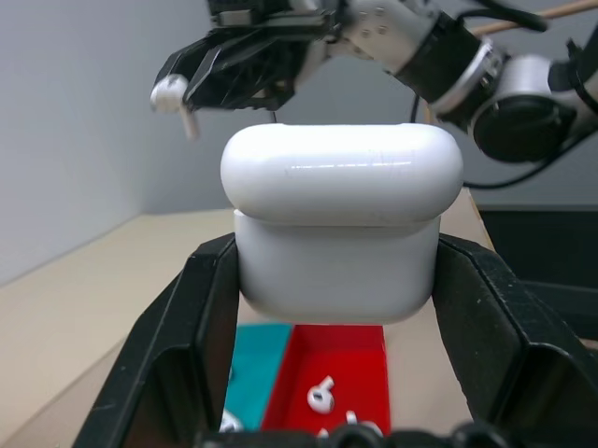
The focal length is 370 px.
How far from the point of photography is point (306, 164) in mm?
74

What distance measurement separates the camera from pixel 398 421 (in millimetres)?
229

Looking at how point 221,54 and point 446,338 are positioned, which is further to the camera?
point 221,54

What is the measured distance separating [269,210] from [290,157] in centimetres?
1.2

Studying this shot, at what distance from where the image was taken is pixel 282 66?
209 mm

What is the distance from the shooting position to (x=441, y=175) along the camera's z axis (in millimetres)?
73

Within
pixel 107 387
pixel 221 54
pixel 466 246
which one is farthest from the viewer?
pixel 221 54

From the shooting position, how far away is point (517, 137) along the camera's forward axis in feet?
0.92

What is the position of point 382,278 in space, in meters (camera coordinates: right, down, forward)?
(0.020, 0.013, 0.086)

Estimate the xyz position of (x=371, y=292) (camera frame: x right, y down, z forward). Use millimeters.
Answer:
(17, 16, 87)

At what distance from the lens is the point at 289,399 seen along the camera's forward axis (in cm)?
26.3

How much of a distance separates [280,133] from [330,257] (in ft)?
0.10

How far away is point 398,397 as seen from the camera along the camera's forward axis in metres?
0.25

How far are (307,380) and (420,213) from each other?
0.24 meters

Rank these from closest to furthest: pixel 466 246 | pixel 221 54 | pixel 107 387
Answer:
1. pixel 107 387
2. pixel 466 246
3. pixel 221 54

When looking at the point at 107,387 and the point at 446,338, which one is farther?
the point at 446,338

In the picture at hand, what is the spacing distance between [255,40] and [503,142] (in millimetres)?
210

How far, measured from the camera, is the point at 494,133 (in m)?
0.28

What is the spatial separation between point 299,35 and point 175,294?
0.577 feet

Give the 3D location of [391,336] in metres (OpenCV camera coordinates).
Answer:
(0.079, 0.095, 0.309)

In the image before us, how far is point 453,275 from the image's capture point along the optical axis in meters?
0.08

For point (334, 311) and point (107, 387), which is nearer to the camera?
point (107, 387)
